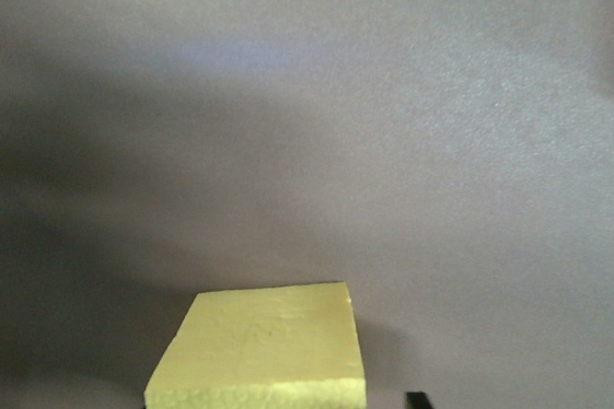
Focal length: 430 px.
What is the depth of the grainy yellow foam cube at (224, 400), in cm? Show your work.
Actual span: about 5.7 cm
Edges: (147, 403), (364, 395)
Span in pixels = sqrt((364 - 147)^2 + (403 - 395)^2) = 217 px
Distance = focal length * actual span / span in pixels = 430 * 5.7 / 217 = 11.3 cm
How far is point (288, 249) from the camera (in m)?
0.163
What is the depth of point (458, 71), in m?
0.145
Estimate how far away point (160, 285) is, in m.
0.167
